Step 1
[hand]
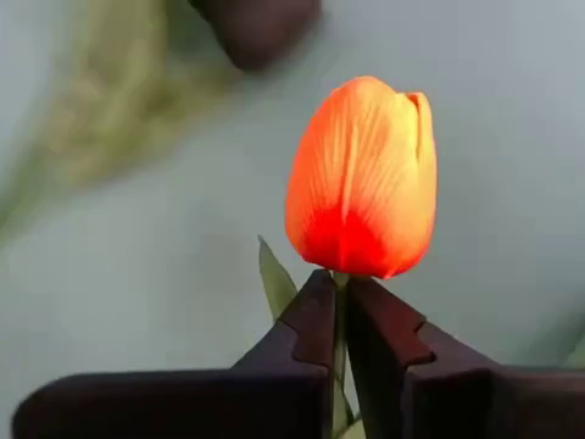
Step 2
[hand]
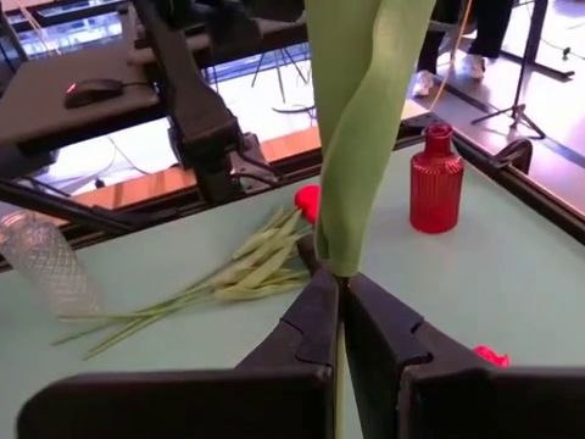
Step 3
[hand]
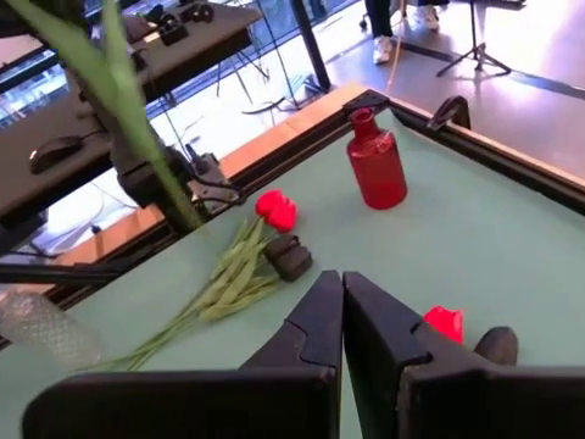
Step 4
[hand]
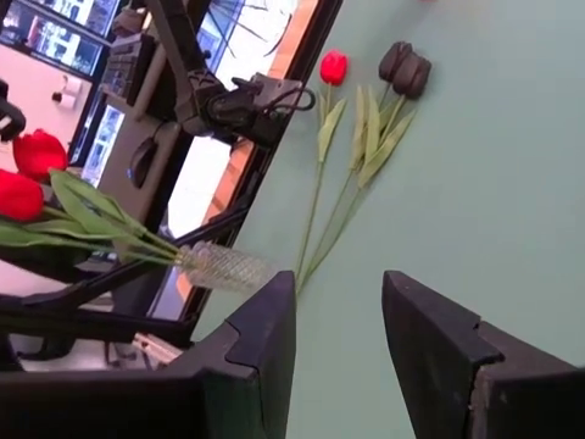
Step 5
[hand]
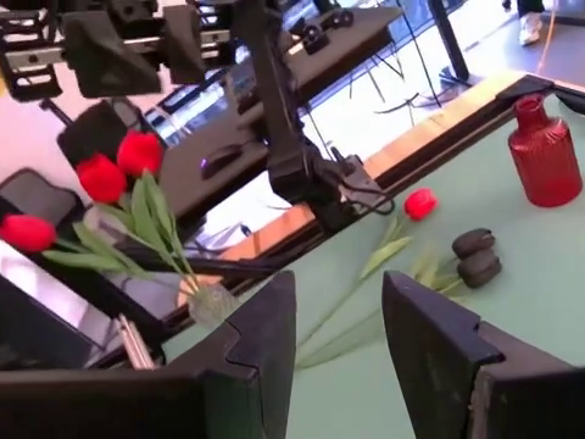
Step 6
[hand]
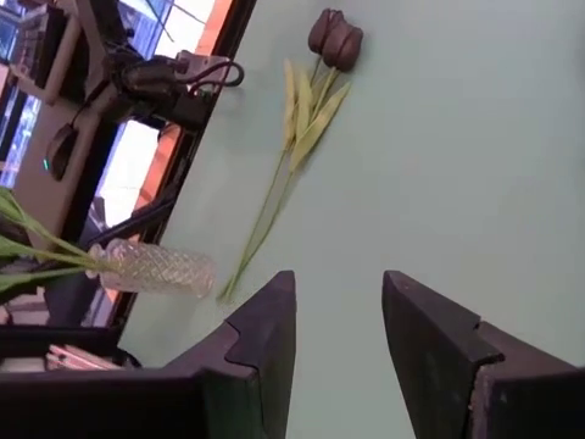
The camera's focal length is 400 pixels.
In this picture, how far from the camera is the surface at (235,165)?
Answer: Approx. 49.9cm.
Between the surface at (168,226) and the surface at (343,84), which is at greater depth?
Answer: The surface at (168,226).
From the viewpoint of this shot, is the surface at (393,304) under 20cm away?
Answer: Yes.
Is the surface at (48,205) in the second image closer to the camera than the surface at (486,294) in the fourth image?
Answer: No.
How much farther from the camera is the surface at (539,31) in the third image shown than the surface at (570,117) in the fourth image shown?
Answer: 203.5cm.
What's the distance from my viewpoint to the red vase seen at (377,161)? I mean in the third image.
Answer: Approx. 46.1cm.
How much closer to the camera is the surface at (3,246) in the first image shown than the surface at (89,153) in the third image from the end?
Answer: 265.7cm.
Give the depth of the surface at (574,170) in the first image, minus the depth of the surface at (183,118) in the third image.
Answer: -310.9cm.
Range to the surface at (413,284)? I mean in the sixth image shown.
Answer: Approx. 9.4cm.
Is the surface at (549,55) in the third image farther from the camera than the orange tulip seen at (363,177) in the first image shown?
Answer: Yes.
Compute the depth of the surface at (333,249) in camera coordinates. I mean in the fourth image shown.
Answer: Approx. 47.0cm.
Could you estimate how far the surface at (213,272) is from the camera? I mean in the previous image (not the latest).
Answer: Approx. 62.0cm.
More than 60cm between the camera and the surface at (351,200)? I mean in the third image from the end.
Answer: No.
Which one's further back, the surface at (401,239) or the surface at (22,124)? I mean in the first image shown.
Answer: The surface at (22,124).
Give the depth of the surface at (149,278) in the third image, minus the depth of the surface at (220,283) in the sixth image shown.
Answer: 9.9cm.
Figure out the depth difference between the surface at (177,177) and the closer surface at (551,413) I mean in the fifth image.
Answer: Approx. 112.9cm.
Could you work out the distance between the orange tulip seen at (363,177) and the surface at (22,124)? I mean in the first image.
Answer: Approx. 22.6cm.
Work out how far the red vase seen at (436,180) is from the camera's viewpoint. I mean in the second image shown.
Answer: Approx. 43.4cm.
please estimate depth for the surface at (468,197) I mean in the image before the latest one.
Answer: Approx. 52.4cm.
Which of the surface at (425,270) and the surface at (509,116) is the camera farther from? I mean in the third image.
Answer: The surface at (509,116).
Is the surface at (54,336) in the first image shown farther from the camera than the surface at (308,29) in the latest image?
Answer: No.
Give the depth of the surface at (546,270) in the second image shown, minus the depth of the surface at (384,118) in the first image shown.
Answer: 32.0cm.
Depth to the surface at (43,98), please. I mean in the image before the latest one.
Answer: Approx. 29.2cm.
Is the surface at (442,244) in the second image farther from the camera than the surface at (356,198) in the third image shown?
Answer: No.
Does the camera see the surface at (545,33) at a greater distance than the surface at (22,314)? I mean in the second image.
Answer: Yes.
